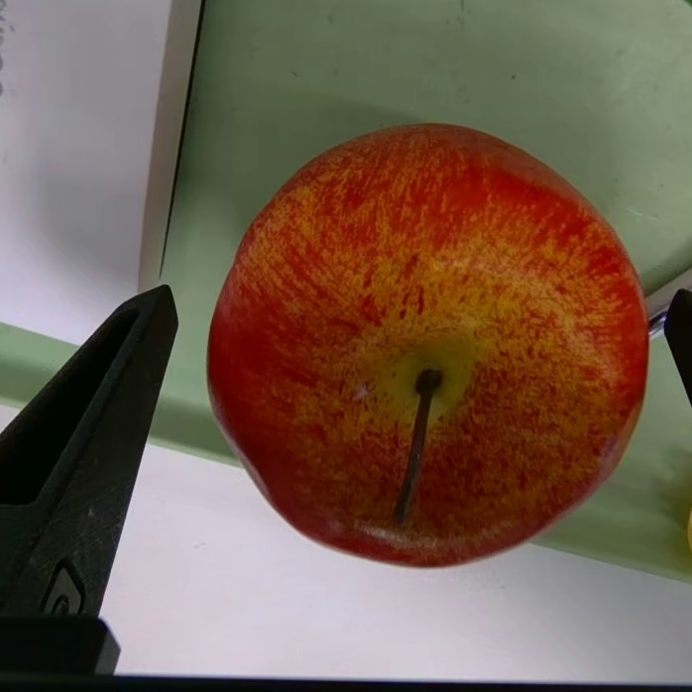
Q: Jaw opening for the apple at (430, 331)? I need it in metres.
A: About 0.067 metres across.
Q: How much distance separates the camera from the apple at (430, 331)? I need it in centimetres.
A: The depth is 9.2 centimetres.
